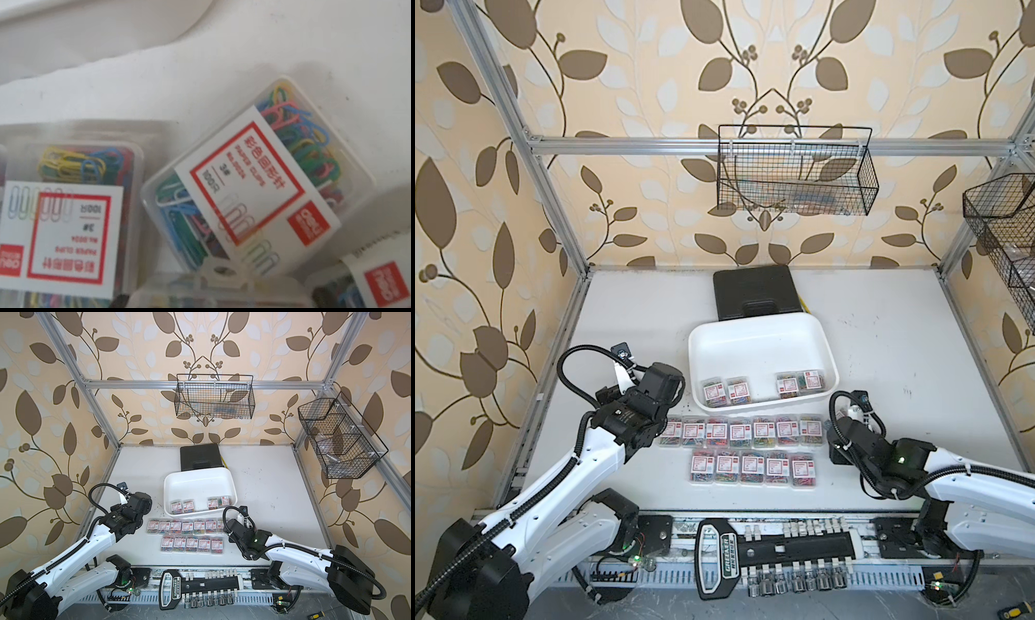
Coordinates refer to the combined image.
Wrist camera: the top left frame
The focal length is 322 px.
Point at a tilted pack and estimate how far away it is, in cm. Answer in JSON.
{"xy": [256, 176], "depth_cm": 11.2}
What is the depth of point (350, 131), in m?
0.130
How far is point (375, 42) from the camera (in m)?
0.137
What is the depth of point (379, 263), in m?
0.100
